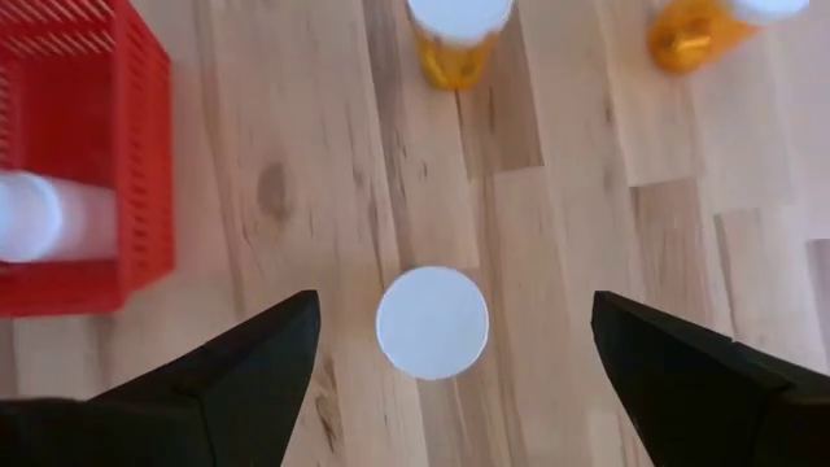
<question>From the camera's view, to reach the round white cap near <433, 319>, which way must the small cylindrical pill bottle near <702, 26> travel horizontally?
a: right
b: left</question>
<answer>b</answer>
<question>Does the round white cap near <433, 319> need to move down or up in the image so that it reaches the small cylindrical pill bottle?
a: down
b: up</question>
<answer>b</answer>
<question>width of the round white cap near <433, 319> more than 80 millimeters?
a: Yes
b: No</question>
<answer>b</answer>
